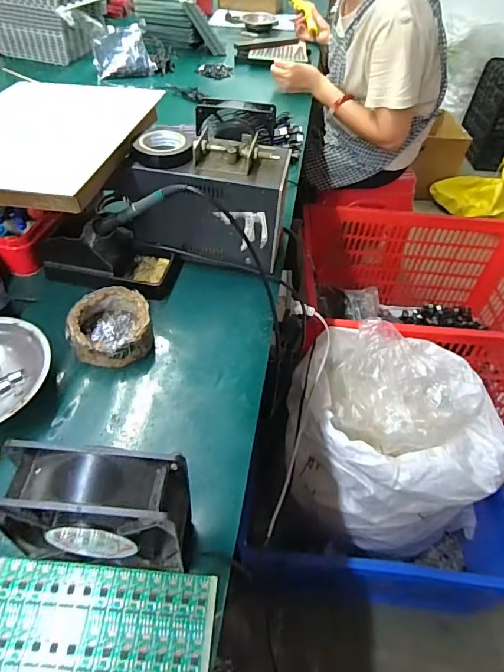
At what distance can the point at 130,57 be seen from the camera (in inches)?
40.30

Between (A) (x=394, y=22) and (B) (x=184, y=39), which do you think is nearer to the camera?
(A) (x=394, y=22)

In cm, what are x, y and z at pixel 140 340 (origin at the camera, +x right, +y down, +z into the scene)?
(-11.7, -0.2, 47.1)

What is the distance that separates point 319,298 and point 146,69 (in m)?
0.745

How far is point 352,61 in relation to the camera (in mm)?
928

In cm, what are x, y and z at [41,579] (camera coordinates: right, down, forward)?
(-15.5, 17.4, 35.6)

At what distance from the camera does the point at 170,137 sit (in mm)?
506

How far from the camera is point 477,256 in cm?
137.3

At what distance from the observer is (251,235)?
52.3 centimetres

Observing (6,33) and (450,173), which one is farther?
(450,173)

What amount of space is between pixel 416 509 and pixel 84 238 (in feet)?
2.153

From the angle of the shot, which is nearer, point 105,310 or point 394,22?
point 105,310

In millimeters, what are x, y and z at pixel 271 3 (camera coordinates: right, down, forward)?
(76, -1293, 1509)

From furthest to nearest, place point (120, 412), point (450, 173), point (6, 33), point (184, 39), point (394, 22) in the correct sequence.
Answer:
point (450, 173) > point (184, 39) > point (6, 33) > point (394, 22) > point (120, 412)

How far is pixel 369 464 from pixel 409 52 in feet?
2.605

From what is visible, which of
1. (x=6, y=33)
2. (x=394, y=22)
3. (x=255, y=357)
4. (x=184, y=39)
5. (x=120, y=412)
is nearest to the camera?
(x=120, y=412)

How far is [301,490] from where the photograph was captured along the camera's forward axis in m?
0.847

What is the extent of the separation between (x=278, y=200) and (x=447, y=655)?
0.967m

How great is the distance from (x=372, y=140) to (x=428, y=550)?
37.70 inches

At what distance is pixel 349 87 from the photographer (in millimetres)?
975

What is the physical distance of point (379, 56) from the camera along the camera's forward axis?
0.855 meters

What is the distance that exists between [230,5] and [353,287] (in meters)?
1.189

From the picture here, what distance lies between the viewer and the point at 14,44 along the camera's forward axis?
1042mm
